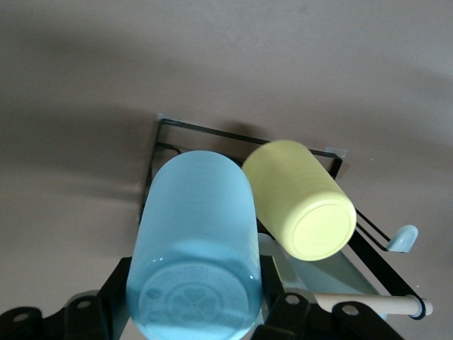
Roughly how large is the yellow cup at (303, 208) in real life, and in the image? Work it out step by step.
Real size ≈ 11.5 cm
Edge pixels: (255, 149), (338, 251)
Apparent size = sqrt((338 - 255)^2 + (251 - 149)^2) = 132 px
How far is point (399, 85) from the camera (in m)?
0.368
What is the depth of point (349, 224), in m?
0.247
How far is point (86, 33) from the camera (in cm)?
27.7
